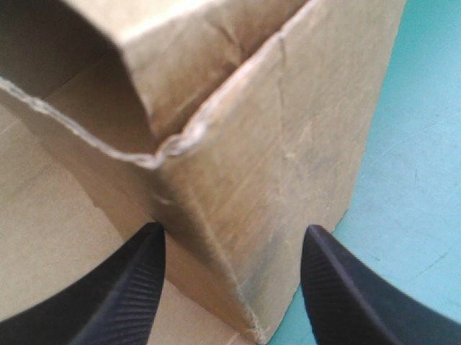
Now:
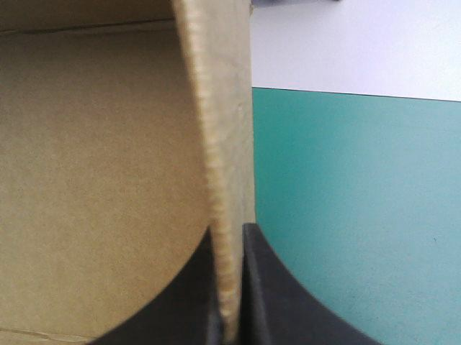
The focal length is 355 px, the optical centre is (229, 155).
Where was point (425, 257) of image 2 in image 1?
out of view
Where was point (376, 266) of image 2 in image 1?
out of view
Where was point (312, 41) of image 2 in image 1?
out of view
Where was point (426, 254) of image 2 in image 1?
out of view
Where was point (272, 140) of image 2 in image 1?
out of view
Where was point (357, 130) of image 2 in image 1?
out of view
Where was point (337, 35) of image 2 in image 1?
out of view
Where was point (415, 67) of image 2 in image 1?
out of view
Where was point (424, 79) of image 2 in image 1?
out of view
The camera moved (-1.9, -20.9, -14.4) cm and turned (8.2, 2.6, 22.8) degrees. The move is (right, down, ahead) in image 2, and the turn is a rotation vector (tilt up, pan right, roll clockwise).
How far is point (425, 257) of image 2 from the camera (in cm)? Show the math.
Same point in image 1: out of view, so can't triangulate
Estimated depth ≈ 41.2 cm
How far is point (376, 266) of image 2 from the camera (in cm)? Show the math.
Same point in image 1: out of view, so can't triangulate
Estimated depth ≈ 42.6 cm
